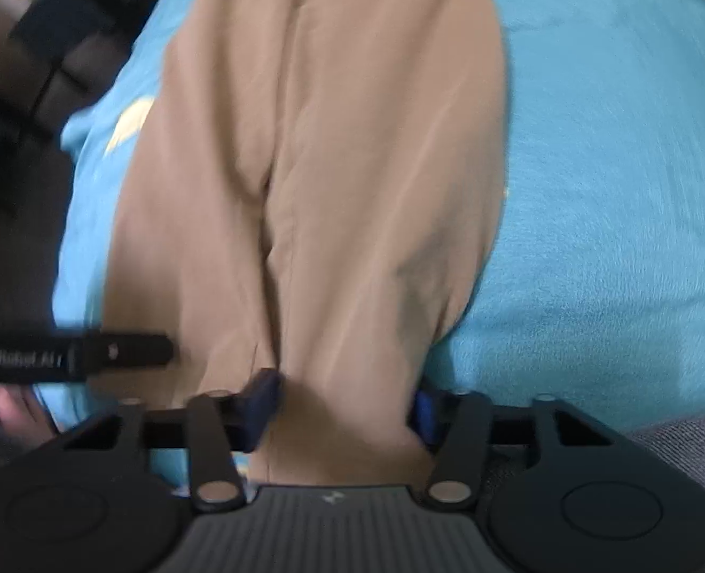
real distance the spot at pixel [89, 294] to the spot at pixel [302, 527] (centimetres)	27.5
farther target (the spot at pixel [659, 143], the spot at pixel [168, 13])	spot at pixel [168, 13]
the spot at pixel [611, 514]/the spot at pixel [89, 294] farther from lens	spot at pixel [89, 294]
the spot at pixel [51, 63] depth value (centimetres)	92.6
